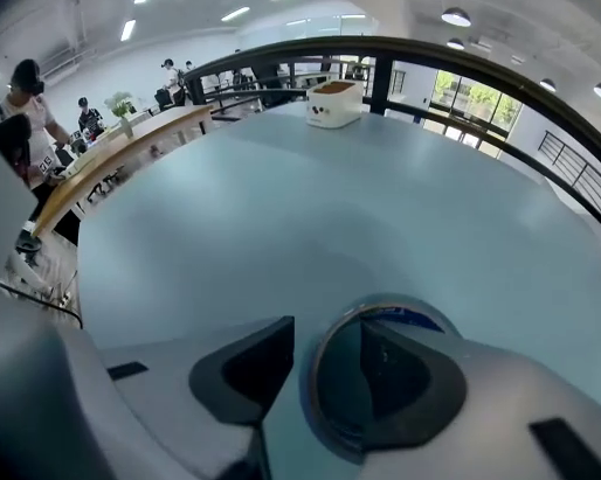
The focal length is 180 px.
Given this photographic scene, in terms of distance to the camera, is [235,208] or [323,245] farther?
[235,208]

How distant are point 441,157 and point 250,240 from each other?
1.321ft

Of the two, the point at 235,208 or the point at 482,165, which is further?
the point at 482,165

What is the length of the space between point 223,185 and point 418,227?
28.2cm

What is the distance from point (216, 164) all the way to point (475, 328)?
440mm

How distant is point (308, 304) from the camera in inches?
5.74

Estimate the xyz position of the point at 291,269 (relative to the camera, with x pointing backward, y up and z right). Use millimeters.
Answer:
(-167, -28, -8)

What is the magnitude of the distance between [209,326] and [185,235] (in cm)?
12.3

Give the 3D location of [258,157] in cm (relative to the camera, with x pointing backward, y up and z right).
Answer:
(-30.8, 15.3, -8.0)

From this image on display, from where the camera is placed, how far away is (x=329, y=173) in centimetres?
25.7

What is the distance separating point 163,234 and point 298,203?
0.19m

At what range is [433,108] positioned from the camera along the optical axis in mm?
3918

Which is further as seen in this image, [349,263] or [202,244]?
[202,244]

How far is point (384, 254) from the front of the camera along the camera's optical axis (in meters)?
0.17

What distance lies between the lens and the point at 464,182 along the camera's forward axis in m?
0.23

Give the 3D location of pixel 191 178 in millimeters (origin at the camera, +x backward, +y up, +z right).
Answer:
(-290, 109, -202)

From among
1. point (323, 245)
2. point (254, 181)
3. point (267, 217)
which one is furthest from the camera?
point (254, 181)

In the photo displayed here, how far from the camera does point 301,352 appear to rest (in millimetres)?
133

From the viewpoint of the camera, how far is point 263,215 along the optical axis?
0.21 meters

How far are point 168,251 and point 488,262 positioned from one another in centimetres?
38.1

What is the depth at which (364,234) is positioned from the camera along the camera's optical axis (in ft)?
0.60

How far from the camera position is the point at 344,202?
0.22m

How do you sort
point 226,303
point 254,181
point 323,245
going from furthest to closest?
point 254,181, point 323,245, point 226,303
